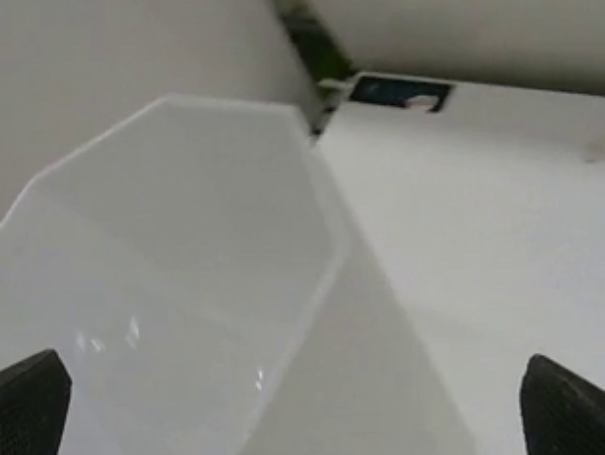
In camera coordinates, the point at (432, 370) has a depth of 0.42 m.
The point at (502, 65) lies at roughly 0.68 m from the camera.
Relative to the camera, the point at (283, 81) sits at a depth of 0.79 m.
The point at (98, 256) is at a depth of 0.43 m.
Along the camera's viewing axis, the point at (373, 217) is 0.67 m out.
